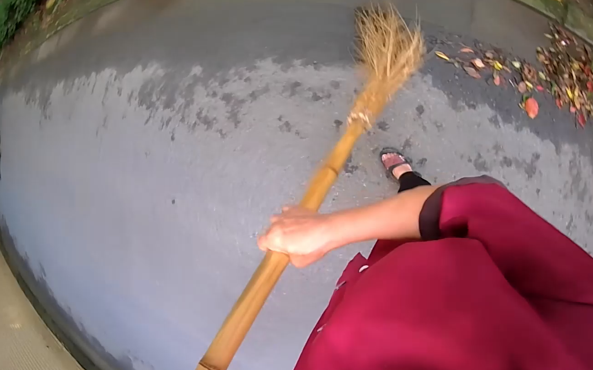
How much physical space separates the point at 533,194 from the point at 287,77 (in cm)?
121.7

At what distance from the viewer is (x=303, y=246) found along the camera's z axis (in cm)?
33.6

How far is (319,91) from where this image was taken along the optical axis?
1.189 m

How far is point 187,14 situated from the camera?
142.7cm

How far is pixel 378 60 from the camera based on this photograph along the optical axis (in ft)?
2.677

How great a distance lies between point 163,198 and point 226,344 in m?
1.408

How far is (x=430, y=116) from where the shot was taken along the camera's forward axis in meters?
1.056

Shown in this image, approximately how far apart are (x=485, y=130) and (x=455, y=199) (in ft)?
3.271

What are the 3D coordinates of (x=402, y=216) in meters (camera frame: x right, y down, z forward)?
(0.116, 0.033, 0.294)

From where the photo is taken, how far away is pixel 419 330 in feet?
0.503

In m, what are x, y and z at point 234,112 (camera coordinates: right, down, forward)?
(-0.301, -0.359, 1.316)

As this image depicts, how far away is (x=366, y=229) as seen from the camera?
0.309 meters

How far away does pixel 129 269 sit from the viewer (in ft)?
5.707

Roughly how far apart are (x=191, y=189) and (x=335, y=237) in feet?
4.125

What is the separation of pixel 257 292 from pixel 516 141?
1.188m

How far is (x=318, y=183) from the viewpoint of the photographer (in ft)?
1.484

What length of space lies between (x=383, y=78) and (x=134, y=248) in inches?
70.04

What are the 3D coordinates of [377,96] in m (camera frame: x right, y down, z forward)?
(0.190, -0.221, 0.646)
